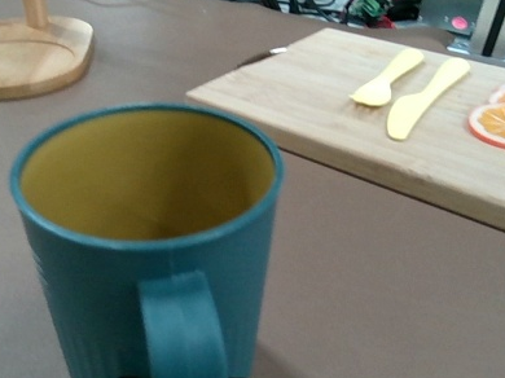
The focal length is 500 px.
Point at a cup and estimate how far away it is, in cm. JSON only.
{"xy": [146, 201], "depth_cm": 19.3}
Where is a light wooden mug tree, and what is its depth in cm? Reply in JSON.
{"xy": [14, 58], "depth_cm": 47.4}
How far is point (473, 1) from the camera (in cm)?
59.6
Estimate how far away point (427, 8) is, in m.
0.64
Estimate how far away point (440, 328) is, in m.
0.23
